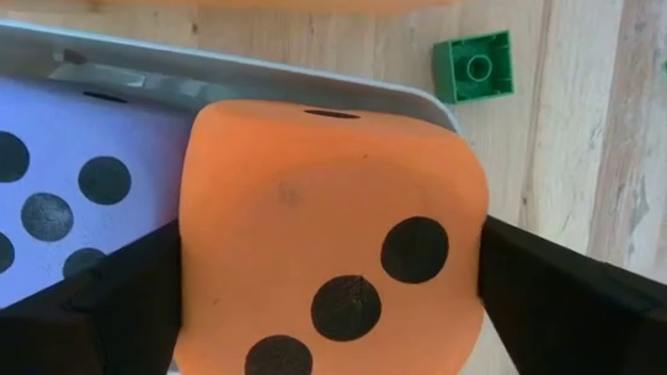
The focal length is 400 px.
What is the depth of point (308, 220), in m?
0.086
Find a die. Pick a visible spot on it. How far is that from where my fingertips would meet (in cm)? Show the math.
Where the fingertips would meet: at (330, 227), depth ~ 11.0 cm
Die: at (332, 213), depth ~ 8.6 cm
Forward = object depth - fingertip depth = 8.6 - 11.0 = -2.4 cm
Right of the fingertips ~ -0.2 cm
Down from the fingertips ~ -0.7 cm
Total distance = sqrt(forward**2 + right**2 + down**2) = sqrt((-2.4)**2 + (-0.2)**2 + (-0.7)**2) = 2.5 cm
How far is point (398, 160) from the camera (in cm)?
8.6
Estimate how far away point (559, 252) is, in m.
0.078
